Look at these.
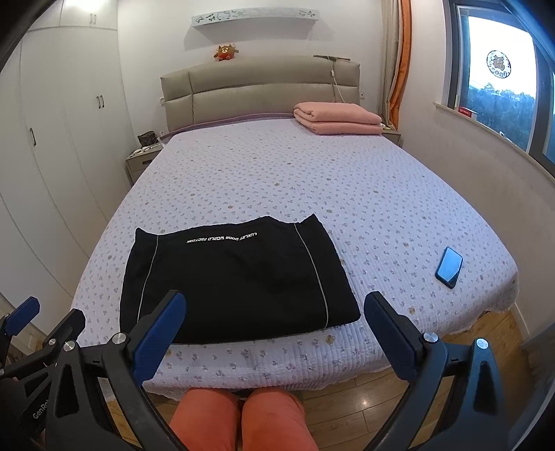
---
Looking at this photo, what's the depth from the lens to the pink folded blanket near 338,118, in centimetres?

roughly 135 centimetres

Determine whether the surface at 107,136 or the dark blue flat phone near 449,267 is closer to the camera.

the dark blue flat phone near 449,267

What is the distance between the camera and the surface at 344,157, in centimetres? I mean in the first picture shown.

roughly 107 centimetres

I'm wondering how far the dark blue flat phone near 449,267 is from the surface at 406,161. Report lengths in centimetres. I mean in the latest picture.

roughly 80 centimetres

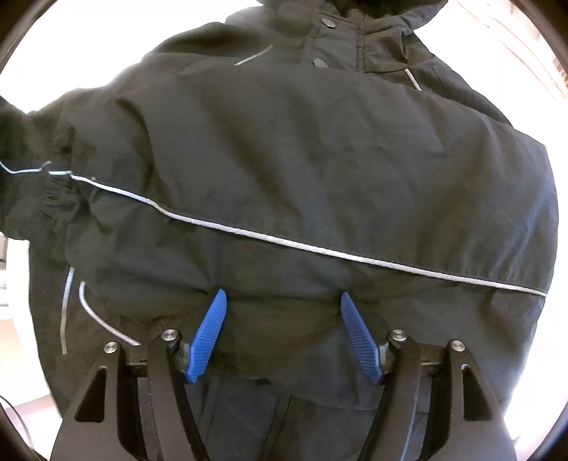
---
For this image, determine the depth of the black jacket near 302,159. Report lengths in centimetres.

roughly 14 centimetres

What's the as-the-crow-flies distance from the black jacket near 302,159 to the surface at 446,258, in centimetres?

roughly 13 centimetres

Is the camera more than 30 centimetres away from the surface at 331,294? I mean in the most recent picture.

no

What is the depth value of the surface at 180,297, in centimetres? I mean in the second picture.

roughly 14 centimetres

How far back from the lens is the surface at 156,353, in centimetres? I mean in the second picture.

roughly 6 centimetres

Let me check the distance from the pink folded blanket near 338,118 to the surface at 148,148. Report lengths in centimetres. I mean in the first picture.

roughly 190 centimetres

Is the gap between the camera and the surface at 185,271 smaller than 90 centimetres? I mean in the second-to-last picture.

yes

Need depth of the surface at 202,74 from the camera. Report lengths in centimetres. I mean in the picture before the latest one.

roughly 147 centimetres

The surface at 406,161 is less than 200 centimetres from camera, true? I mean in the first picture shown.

yes

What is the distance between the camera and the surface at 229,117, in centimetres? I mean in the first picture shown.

roughly 173 centimetres

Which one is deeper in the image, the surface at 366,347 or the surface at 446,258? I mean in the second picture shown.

the surface at 446,258

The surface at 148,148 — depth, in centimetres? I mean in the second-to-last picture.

roughly 188 centimetres

